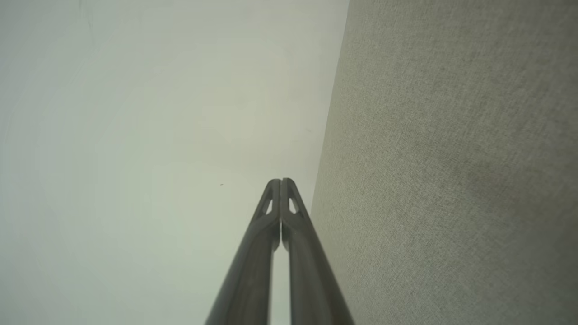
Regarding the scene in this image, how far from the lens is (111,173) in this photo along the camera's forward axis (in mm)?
517
